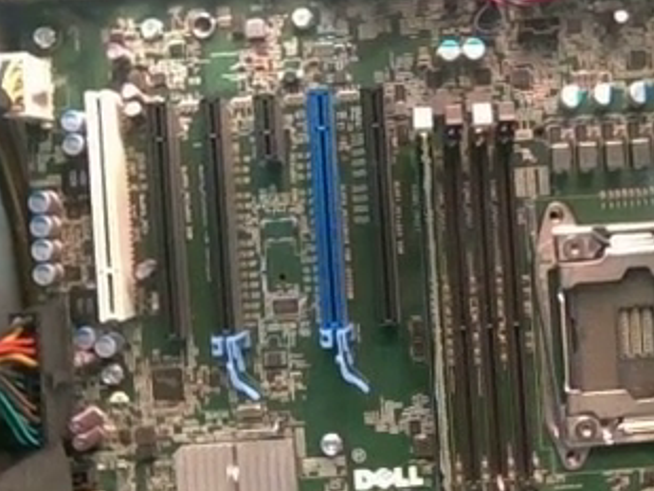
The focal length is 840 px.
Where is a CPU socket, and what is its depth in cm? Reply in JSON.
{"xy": [638, 335], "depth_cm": 32.3}
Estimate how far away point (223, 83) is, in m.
0.323
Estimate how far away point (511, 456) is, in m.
0.321
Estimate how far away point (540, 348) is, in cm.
32.3
